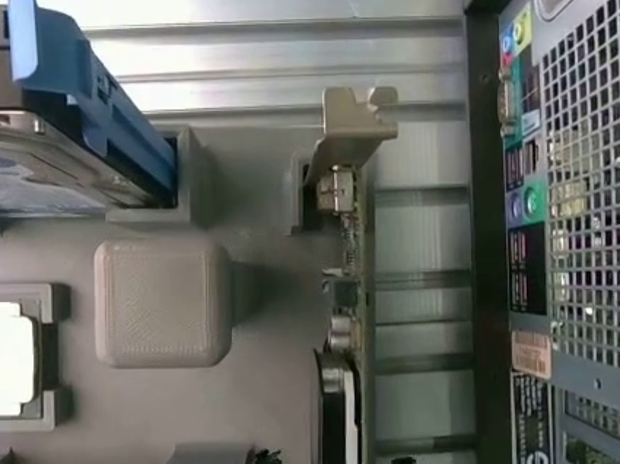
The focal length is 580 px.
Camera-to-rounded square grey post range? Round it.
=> around 0.13 m
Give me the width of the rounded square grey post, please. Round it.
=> around 0.03 m
